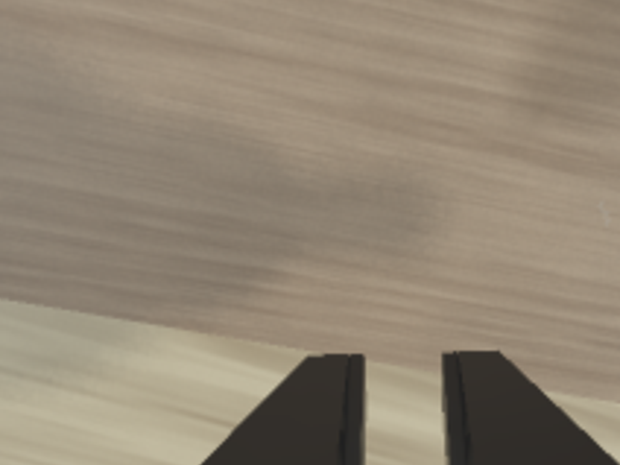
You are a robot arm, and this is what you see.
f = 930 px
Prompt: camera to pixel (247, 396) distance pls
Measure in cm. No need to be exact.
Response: approx. 17 cm

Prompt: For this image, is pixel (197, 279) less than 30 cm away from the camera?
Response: yep

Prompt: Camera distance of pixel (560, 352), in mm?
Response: approx. 165 mm

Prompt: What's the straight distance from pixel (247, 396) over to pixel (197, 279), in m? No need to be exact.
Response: approx. 0.03 m

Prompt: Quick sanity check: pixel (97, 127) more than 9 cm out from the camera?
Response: yep

